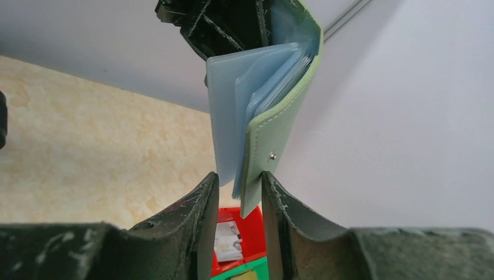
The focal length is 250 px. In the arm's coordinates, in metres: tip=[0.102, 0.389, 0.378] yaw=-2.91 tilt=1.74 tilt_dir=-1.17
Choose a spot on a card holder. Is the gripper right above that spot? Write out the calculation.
Card holder: at (278, 131)
Going straight down, the gripper lands at: (240, 176)
Offset right in the image ≈ -0.004 m
Offset up in the image ≈ 0.006 m
Image right, in the arm's axes = (cos(yaw), sin(yaw)) = (cos(-2.91), sin(-2.91)) = (-0.973, -0.230)
Image up, in the arm's axes = (-sin(yaw), cos(yaw)) = (0.230, -0.973)
Move = offset right × image right + offset up × image up = -0.004 × (-0.973, -0.230) + 0.006 × (0.230, -0.973) = (0.005, -0.005) m
Target = tip + move = (0.102, 0.389) + (0.005, -0.005) = (0.107, 0.384) m
Distance to move = √(0.005² + (-0.005)²) = 0.007 m
Lined up (within 0.02 m)? 0.007 < 0.02, so yes
